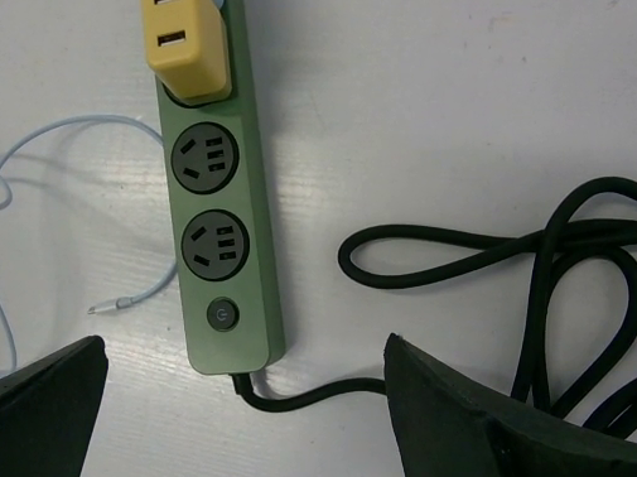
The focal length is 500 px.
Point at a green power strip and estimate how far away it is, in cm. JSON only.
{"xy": [220, 226], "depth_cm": 25.0}
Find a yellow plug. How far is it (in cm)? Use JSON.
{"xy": [183, 38], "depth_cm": 20.5}
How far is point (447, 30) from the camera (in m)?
0.245
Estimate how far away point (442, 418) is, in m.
0.100
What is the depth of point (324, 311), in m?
0.267
